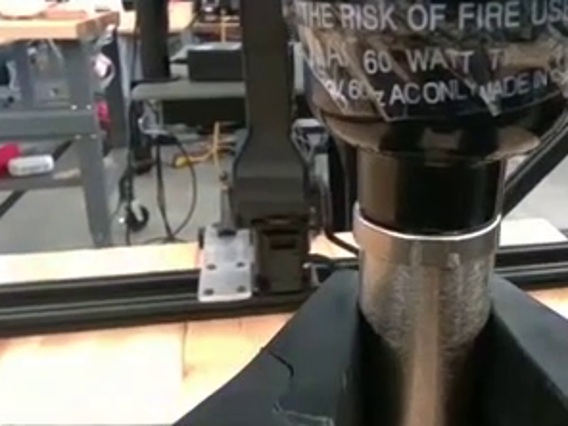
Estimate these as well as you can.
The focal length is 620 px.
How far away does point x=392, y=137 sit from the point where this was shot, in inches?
2.9 in
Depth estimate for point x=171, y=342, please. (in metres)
0.523 m
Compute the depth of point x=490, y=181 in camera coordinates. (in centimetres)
7.9 cm
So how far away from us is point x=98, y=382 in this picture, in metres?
0.481 m
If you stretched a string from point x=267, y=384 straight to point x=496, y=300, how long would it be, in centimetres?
3.9 cm
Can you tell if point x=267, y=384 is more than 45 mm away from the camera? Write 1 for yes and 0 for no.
1
